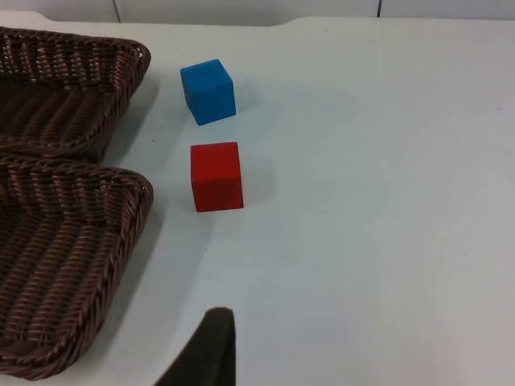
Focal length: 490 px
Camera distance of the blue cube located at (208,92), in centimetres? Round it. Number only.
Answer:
55
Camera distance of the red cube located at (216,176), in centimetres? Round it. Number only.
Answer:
46
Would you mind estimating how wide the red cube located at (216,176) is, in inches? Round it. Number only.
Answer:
2
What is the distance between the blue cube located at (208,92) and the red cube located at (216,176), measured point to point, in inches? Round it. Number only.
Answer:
5
